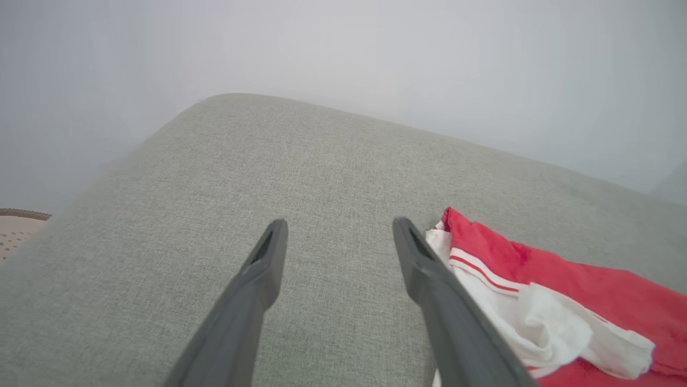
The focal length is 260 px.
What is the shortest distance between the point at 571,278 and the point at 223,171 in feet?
1.116

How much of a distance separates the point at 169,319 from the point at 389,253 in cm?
17.2

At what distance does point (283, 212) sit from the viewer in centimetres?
24.6

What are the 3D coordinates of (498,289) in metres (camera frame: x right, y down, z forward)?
(0.122, 0.066, 0.202)

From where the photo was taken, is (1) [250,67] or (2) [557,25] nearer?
(2) [557,25]

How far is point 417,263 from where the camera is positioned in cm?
8.0

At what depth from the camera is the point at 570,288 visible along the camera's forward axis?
0.207 metres

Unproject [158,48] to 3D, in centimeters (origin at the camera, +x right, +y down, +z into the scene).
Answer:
(-40.7, -34.6, 56.1)

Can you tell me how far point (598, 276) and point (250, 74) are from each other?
0.657 m

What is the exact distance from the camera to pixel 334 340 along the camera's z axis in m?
0.178

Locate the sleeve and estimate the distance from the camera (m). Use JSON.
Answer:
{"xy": [536, 317], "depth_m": 0.161}

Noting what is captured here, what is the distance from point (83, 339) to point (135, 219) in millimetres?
100

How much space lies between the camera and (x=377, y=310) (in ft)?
0.640

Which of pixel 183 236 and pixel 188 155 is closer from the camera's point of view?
pixel 183 236

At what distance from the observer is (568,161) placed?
60.7 centimetres

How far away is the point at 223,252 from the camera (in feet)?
0.688

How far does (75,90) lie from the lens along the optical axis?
1.912 ft

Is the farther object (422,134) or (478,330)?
(422,134)
